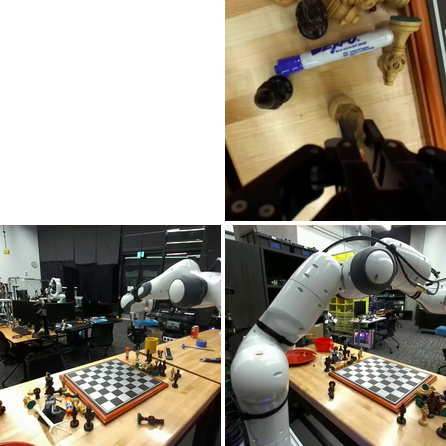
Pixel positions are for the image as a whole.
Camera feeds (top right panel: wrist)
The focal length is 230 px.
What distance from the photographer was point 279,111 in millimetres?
252

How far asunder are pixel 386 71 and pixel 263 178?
0.603 ft

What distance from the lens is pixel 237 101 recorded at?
0.247m

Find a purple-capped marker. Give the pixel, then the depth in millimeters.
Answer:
(341, 50), 223 millimeters

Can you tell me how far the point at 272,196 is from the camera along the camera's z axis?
8.5 cm

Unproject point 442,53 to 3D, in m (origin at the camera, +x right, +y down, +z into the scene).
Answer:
(0.103, -0.055, 0.227)

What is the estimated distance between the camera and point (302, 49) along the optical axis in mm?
238

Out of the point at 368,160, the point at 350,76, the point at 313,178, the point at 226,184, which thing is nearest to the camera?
the point at 313,178

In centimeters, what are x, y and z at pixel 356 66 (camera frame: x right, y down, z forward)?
(2.2, -4.7, 24.5)

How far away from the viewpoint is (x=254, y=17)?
0.229 meters

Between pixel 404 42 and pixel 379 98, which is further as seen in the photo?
pixel 379 98

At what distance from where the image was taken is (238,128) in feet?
0.834

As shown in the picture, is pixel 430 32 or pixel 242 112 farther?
pixel 242 112

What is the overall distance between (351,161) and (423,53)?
0.548 feet

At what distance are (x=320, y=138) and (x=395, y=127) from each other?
87 millimetres

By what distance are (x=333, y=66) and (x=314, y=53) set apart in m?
0.029

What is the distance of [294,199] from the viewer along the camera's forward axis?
100mm

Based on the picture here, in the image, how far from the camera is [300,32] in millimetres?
206
